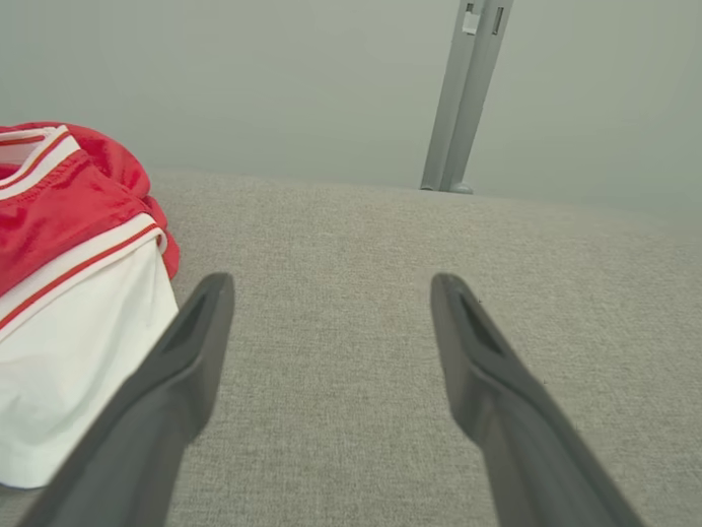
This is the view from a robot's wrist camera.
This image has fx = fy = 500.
If I'm looking through this camera, how far away is the spot at pixel (x=14, y=259)?
8.7 inches

How far is the spot at pixel (x=655, y=331) from me, looking through this camera?
12.4 inches

The spot at pixel (x=675, y=291): less than 30 inches from camera? (Y/N)
Y

How far off is the spot at pixel (x=514, y=411) from the spot at pixel (x=14, y=259)?
9.2 inches

Quick check: how far is the spot at pixel (x=655, y=331) from the spot at pixel (x=86, y=62)?
25.9 inches

Which is the more faraway one, the spot at pixel (x=86, y=62) or the spot at pixel (x=514, y=411)?
the spot at pixel (x=86, y=62)

What depth does the camera see the spot at pixel (x=450, y=59) at?
25.7 inches

